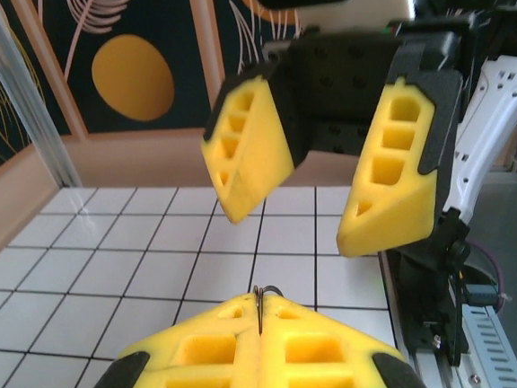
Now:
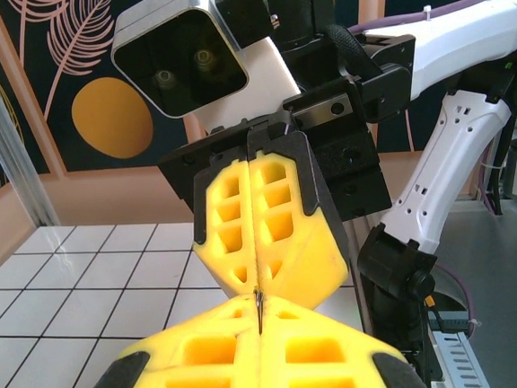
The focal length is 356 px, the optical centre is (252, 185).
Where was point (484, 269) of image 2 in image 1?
[516, 244]
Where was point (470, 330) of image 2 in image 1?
[499, 305]
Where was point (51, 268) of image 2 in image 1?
[75, 228]
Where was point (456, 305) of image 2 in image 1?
[484, 279]
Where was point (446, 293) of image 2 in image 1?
[476, 266]
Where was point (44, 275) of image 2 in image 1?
[68, 234]
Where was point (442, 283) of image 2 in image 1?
[472, 257]
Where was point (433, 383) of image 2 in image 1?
[461, 354]
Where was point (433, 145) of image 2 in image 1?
[474, 111]
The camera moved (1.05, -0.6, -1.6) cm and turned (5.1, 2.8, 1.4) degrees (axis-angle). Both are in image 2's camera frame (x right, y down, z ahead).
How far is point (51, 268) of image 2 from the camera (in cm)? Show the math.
Match in image 1: (75, 228)
Lens distortion: small
Without the rotation = (75, 228) rotated by (-5.1, -2.8, -1.4) degrees = (51, 267)
Disparity in y = 267 - 268 = -1 px, too small to triangulate
Depth by eye ≈ 70.1 cm
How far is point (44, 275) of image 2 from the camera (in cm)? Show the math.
Match in image 1: (68, 234)
Lens distortion: small
Without the rotation = (68, 234) rotated by (-5.1, -2.8, -1.4) degrees = (44, 274)
Disparity in y = 274 - 275 = -1 px, too small to triangulate
Depth by eye ≈ 68.5 cm
